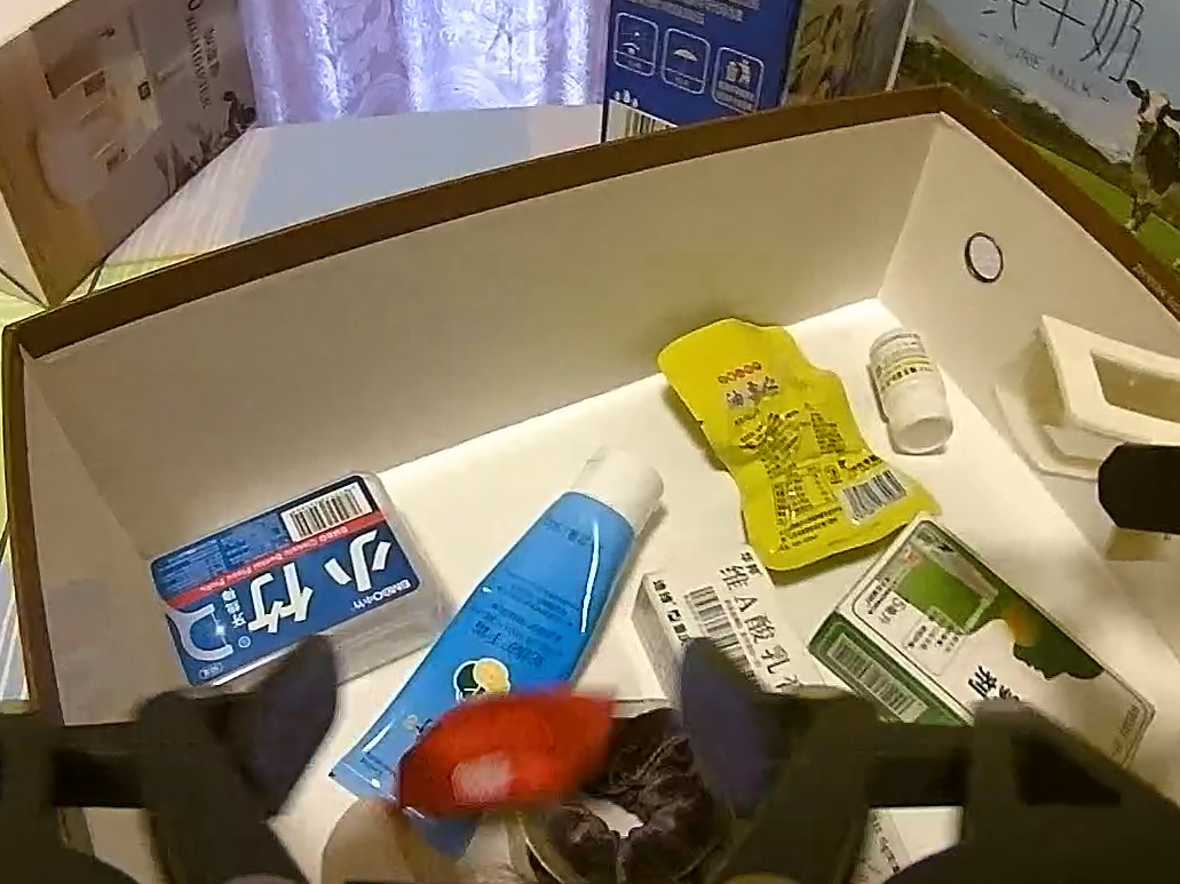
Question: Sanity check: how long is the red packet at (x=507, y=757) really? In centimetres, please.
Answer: At its longest, the red packet at (x=507, y=757) measures roughly 5.5 cm.

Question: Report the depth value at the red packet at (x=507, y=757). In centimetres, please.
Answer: The distance from the camera to the red packet at (x=507, y=757) is 20.5 cm.

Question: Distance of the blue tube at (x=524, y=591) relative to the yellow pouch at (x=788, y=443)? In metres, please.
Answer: Measured point to point, the yellow pouch at (x=788, y=443) and the blue tube at (x=524, y=591) are 0.108 m apart.

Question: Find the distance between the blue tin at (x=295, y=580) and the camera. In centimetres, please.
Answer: The distance from the camera to the blue tin at (x=295, y=580) is 23.9 cm.

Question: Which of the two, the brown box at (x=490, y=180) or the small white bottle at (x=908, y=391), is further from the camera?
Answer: Given the brown box at (x=490, y=180) and the small white bottle at (x=908, y=391), the farther one from the lens is the small white bottle.

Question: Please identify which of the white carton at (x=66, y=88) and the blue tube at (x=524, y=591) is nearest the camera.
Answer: Comparing the white carton at (x=66, y=88) with the blue tube at (x=524, y=591), the nearer to the camera is the blue tube.

